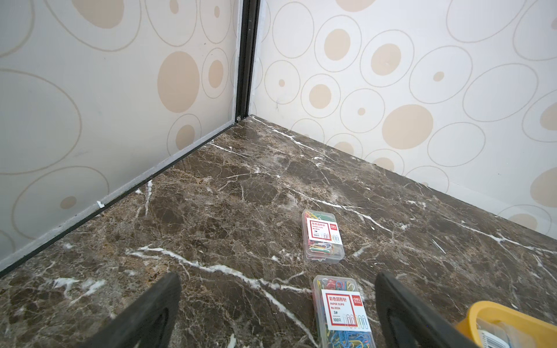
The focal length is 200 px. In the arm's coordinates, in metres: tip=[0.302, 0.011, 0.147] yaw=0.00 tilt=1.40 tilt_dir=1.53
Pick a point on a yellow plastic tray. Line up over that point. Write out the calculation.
Yellow plastic tray: pixel (488, 311)
Going straight down, the gripper lands: below the image
Offset right in the image ≈ 0.240 m
Offset up in the image ≈ 0.035 m
Image right, in the arm's axes = (cos(yaw), sin(yaw)) = (cos(0.00), sin(0.00)) = (1.000, 0.000)
Image up, in the arm's axes = (-sin(yaw), cos(yaw)) = (0.000, 1.000)
Move = offset right × image right + offset up × image up = 0.240 × (1.000, 0.000) + 0.035 × (0.000, 1.000) = (0.240, 0.035) m
Goal = tip + move = (0.302, 0.011) + (0.240, 0.035) = (0.542, 0.046) m
Distance to move = √(0.240² + 0.035²) = 0.243 m
Already lined up (within 0.02 m)? 0.243 ≥ 0.02, so no
